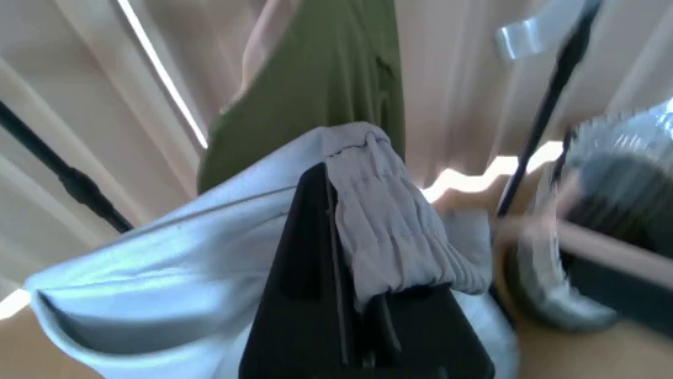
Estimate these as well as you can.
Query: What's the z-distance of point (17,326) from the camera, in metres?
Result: ~1.266 metres
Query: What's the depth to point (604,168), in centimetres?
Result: ~97.4 centimetres
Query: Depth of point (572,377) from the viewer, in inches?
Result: ~40.9 inches
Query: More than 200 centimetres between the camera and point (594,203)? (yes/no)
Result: No
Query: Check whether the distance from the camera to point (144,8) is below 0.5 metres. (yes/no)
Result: No
